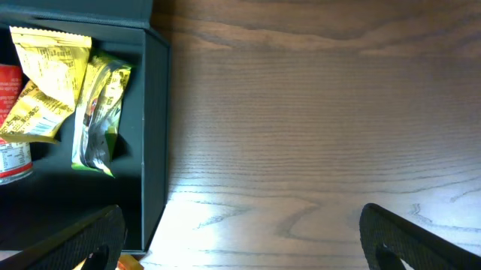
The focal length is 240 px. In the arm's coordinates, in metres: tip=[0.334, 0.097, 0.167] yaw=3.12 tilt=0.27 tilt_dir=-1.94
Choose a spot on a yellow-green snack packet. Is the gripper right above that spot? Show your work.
Yellow-green snack packet: pixel (99, 106)
Spot straight below the gripper: (223, 137)
Gap right in the picture: about -0.114 m
Gap up in the picture: about 0.037 m
Picture right, in the arm's axes = (cos(yaw), sin(yaw)) = (cos(3.12), sin(3.12)) = (-1.000, 0.022)
Picture up, in the arm's axes = (-sin(yaw), cos(yaw)) = (-0.022, -1.000)
Move = gap right * picture right + gap up * picture up = -0.114 * (-1.000, 0.022) + 0.037 * (-0.022, -1.000) = (0.113, -0.040) m
New position = tip + move = (0.334, 0.097) + (0.113, -0.040) = (0.447, 0.057) m
Length of the move = sqrt(0.113^2 + (-0.040)^2) = 0.120 m
Lined up (within 0.02 m)? 0.120 >= 0.02, so no
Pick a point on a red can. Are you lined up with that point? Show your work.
Red can: pixel (16, 157)
Spot straight below the gripper: (223, 137)
Gap right in the picture: about -0.184 m
Gap up in the picture: about -0.008 m
Picture right, in the arm's axes = (cos(yaw), sin(yaw)) = (cos(3.12), sin(3.12)) = (-1.000, 0.022)
Picture up, in the arm's axes = (-sin(yaw), cos(yaw)) = (-0.022, -1.000)
Move = gap right * picture right + gap up * picture up = -0.184 * (-1.000, 0.022) + (-0.008) * (-0.022, -1.000) = (0.184, 0.004) m
New position = tip + move = (0.334, 0.097) + (0.184, 0.004) = (0.518, 0.101) m
Length of the move = sqrt(0.184^2 + 0.004^2) = 0.184 m
Lined up (within 0.02 m)? 0.184 >= 0.02, so no
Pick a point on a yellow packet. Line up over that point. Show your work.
Yellow packet: pixel (52, 52)
Spot straight below the gripper: (223, 137)
Gap right in the picture: about -0.141 m
Gap up in the picture: about 0.082 m
Picture right, in the arm's axes = (cos(yaw), sin(yaw)) = (cos(3.12), sin(3.12)) = (-1.000, 0.022)
Picture up, in the arm's axes = (-sin(yaw), cos(yaw)) = (-0.022, -1.000)
Move = gap right * picture right + gap up * picture up = -0.141 * (-1.000, 0.022) + 0.082 * (-0.022, -1.000) = (0.139, -0.085) m
New position = tip + move = (0.334, 0.097) + (0.139, -0.085) = (0.473, 0.012) m
Length of the move = sqrt(0.139^2 + (-0.085)^2) = 0.163 m
Lined up before moving (within 0.02 m)? 0.163 >= 0.02, so no
